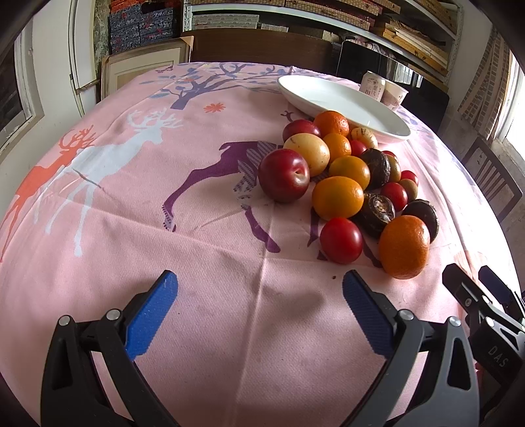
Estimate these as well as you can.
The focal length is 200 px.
Can the hand, opened 0.7 inches, get around the red fruit at pixel (283, 174)? Yes or no?

No.

distance camera the white plate
In inches, please.

13.4

If I'm looking through this camera, how far away is the red fruit at pixel (283, 174) in inches?

5.5

